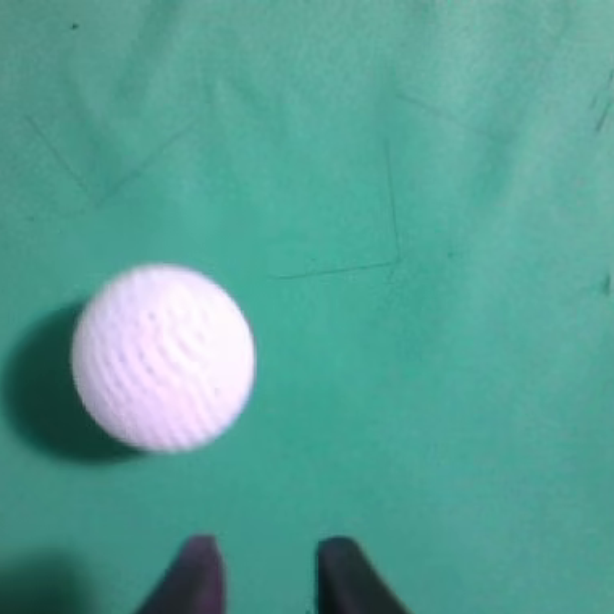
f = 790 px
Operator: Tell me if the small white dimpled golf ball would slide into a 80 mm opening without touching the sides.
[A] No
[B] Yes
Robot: B
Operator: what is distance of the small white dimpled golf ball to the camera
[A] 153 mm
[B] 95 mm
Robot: A
